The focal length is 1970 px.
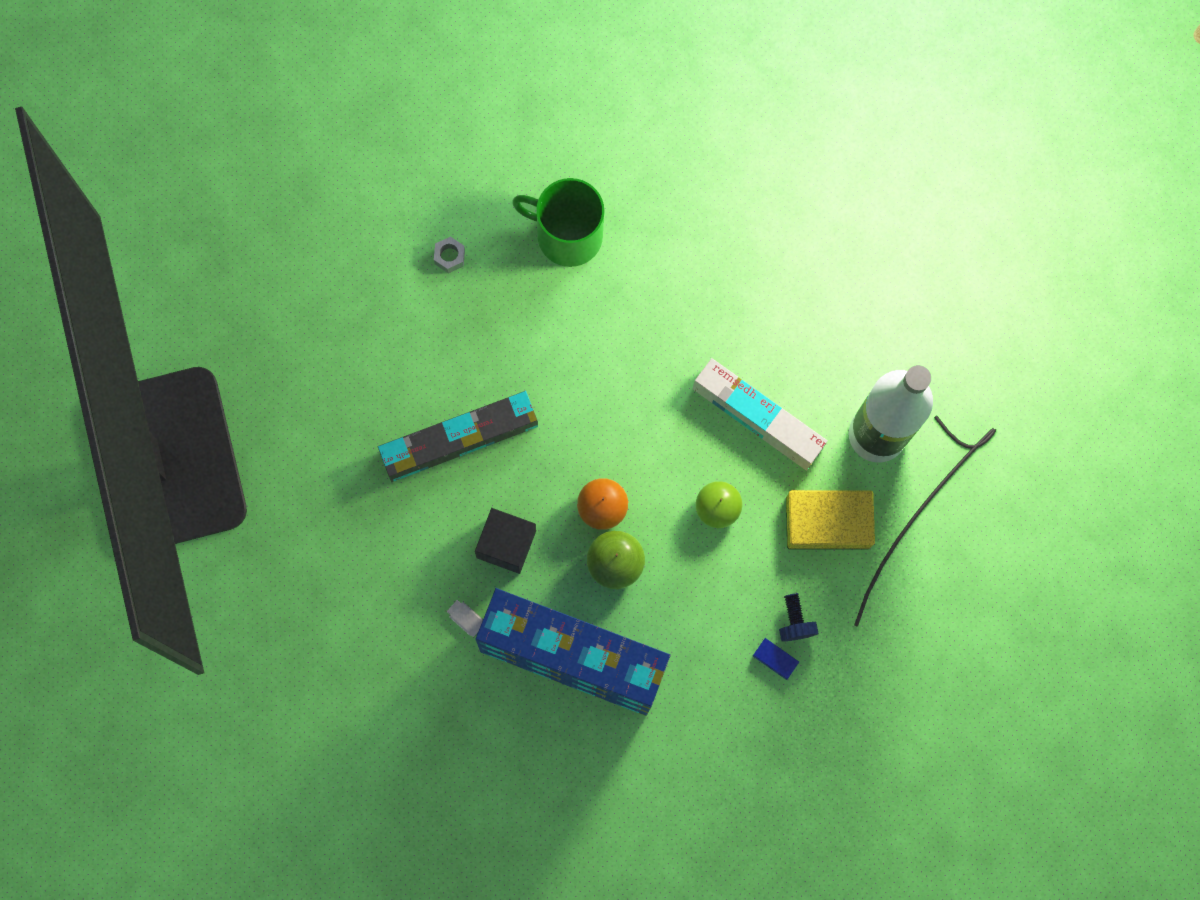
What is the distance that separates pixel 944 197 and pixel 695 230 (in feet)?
1.106

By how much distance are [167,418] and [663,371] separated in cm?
64.5

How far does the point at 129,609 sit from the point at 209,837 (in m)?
0.536

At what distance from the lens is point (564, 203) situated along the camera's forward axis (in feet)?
8.538

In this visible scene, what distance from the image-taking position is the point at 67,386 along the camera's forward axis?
8.376 ft

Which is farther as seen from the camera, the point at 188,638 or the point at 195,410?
the point at 195,410

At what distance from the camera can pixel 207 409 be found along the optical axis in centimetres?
254.0

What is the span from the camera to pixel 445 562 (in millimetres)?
2514

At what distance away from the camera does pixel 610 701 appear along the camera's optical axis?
246.8 centimetres

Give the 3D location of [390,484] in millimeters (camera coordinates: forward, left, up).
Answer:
(2534, 270, -44)

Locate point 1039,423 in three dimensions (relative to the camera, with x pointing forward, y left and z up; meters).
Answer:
(2.567, -0.574, 0.035)

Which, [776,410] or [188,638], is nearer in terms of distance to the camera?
[188,638]

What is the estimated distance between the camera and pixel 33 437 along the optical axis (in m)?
2.538

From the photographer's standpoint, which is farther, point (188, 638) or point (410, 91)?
point (410, 91)

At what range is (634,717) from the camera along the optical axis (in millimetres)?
2478

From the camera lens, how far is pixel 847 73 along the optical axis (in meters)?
2.663

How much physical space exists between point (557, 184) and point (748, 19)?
388mm
